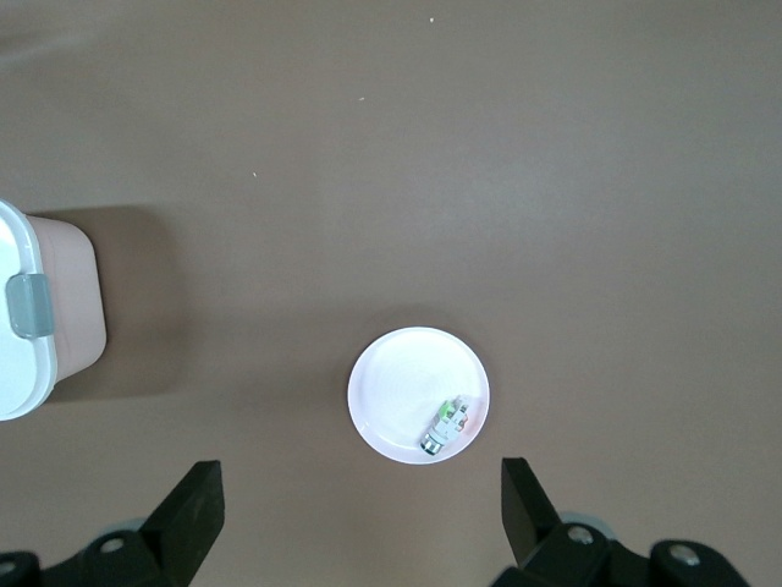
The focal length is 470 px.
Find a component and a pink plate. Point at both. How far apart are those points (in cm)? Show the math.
Component: at (447, 424), depth ≈ 60.6 cm
Pink plate: at (391, 391), depth ≈ 62.9 cm
Offset across the image ≈ 8.1 cm
Depth offset = 62.9 - 60.6 = 2.3 cm
Total distance = sqrt(offset across the image^2 + depth offset^2) = sqrt(8.1^2 + 2.3^2) = 8.4 cm
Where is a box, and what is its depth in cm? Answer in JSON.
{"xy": [32, 355], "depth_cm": 47.9}
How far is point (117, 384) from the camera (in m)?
0.645
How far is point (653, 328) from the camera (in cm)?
61.3
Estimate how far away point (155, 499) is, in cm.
66.2
